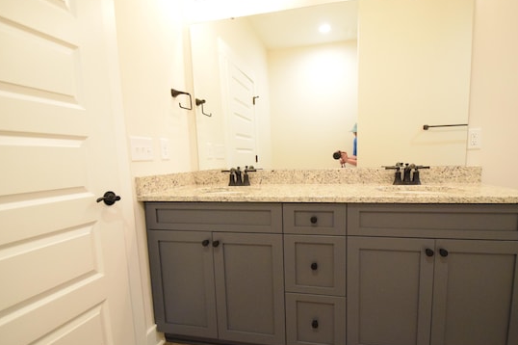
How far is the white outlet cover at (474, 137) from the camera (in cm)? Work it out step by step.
Endpoints: (474, 127), (474, 149)
True size ≈ 13.5 cm
Size in the image = 149 - 127 = 22 px
Focal length ≈ 260 px
Depth = focal length × true size / size in the image = 260 × 13.5 / 22 = 159.5 cm
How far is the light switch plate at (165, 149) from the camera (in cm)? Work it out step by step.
Endpoints: (164, 138), (166, 160)
True size ≈ 13.9 cm
Size in the image = √((166 - 164)² + (160 - 138)²) = 22 px
Depth = focal length × true size / size in the image = 260 × 13.9 / 22 = 164.3 cm
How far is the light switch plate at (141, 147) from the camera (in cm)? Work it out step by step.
Endpoints: (141, 136), (141, 161)
True size ≈ 13.5 cm
Size in the image = 161 - 136 = 25 px
Depth = focal length × true size / size in the image = 260 × 13.5 / 25 = 140.4 cm
